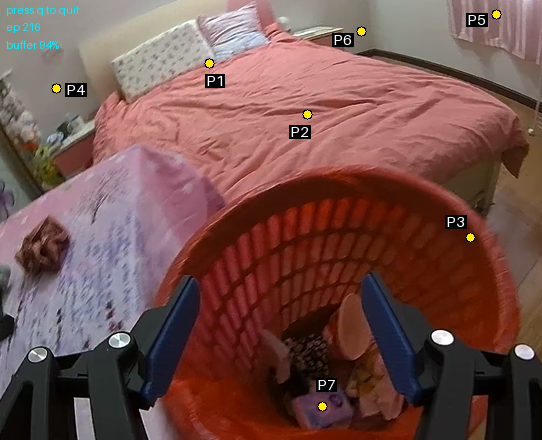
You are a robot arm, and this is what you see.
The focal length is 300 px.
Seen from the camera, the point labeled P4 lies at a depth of 5.4 feet.
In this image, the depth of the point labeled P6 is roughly 7.9 feet.
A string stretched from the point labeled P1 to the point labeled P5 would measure 6.6 feet.
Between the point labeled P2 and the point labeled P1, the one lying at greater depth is the point labeled P1.
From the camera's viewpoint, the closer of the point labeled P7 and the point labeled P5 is the point labeled P7.
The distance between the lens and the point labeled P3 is 0.6 feet.
